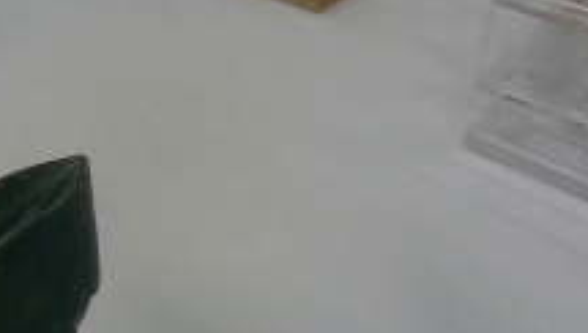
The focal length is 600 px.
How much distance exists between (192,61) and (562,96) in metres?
0.18

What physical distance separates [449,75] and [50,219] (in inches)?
10.14

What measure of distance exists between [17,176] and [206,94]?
8.33 inches

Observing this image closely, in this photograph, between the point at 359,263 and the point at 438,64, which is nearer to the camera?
the point at 359,263

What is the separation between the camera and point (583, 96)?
21.5cm

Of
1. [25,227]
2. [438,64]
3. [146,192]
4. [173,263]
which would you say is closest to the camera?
[25,227]

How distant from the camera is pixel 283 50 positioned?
12.54 inches

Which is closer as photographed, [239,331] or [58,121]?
[239,331]

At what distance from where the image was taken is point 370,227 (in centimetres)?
22.2

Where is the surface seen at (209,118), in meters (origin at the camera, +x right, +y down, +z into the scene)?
(-0.038, -0.022, 0.275)

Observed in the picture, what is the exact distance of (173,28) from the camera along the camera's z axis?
338 millimetres

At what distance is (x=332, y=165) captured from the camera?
24.9 centimetres

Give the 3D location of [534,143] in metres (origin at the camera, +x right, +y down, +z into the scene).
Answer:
(0.100, -0.010, 0.240)

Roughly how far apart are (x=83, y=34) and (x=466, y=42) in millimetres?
214

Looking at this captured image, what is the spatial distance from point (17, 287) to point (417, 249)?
16.5cm

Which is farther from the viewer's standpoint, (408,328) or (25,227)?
(408,328)

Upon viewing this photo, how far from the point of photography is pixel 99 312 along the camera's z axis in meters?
0.20

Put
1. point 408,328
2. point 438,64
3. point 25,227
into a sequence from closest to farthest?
point 25,227 < point 408,328 < point 438,64

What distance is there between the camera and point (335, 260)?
8.32 inches

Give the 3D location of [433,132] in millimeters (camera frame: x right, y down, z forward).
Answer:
(63, -15, 265)

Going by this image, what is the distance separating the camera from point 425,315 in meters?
0.19

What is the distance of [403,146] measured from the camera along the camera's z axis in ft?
0.85

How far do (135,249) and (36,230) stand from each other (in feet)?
0.49
